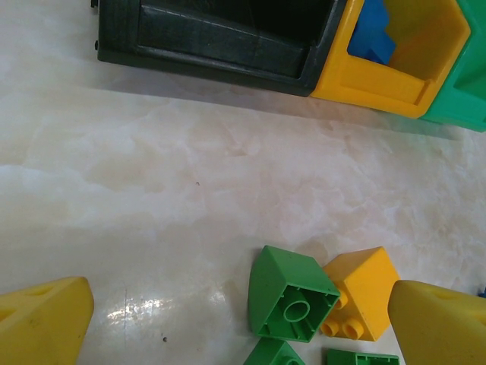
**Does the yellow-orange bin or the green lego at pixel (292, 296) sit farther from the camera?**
yellow-orange bin

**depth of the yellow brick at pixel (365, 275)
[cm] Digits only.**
15.0

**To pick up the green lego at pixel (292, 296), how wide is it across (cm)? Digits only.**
4.0

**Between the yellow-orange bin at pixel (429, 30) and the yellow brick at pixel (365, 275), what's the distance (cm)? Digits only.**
20.2

